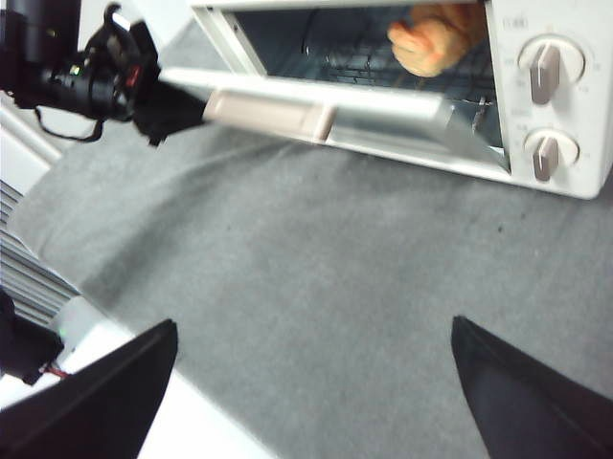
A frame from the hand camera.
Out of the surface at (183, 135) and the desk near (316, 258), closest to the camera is the desk near (316, 258).
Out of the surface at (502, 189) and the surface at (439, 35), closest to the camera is the surface at (439, 35).
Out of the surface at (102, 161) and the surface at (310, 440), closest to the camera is the surface at (310, 440).
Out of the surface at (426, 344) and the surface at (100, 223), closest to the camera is the surface at (426, 344).
